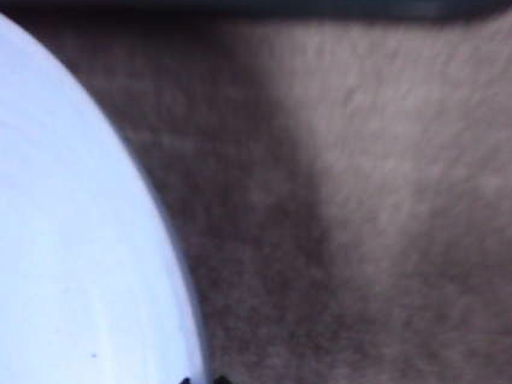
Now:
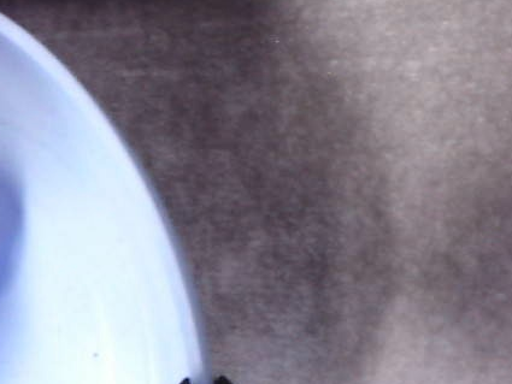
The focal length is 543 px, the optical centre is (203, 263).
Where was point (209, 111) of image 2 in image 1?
[229, 195]
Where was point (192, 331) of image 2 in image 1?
moved
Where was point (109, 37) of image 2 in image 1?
[112, 88]
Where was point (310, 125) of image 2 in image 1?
[356, 233]
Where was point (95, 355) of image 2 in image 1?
moved
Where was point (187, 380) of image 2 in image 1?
on the gripper
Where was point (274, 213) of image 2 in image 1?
[302, 330]
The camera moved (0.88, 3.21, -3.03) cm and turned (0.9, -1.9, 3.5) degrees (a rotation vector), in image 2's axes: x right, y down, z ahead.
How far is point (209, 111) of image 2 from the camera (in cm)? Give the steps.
Match in image 1: (229, 195)
Lens distortion: small
Corrected for the turn = (229, 195) rotated by (-0.9, 1.9, -3.5) degrees = (243, 202)
Disparity in y = 202 - 111 = 91 px
Pixels from centre = 202 - 263 = -61 px
Depth = (focal length * move down - pixels from centre * move ahead) / disparity = (543 * 3.21 - (-61) * (-3.03)) / 91 = (1743.03 - 184.83) / 91 = 1558.2 / 91 = 17.1 cm
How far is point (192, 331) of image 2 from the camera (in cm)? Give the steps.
Match in image 1: it moved, so can't triangulate
Depth by eye ≈ 10.3 cm
